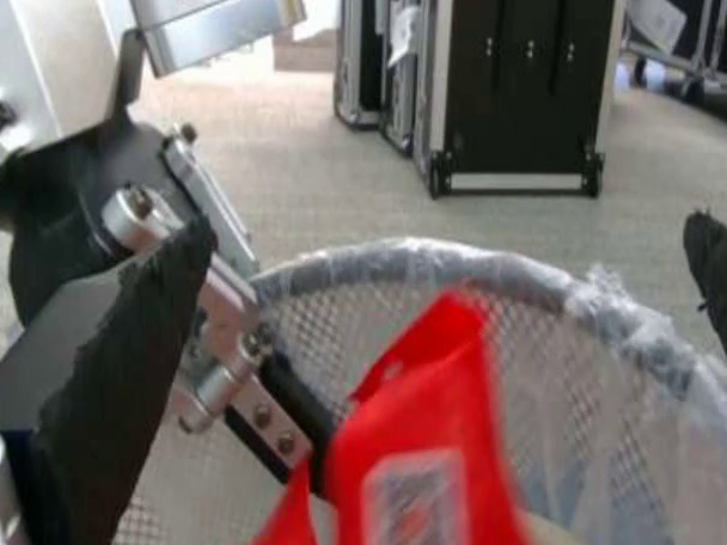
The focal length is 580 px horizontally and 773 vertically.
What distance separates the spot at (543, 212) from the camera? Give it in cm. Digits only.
147.2
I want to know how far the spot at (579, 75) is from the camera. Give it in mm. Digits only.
1415
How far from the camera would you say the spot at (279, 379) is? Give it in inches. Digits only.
7.4
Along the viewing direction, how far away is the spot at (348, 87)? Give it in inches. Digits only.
74.8
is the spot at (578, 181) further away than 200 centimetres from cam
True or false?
false
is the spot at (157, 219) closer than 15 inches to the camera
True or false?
true
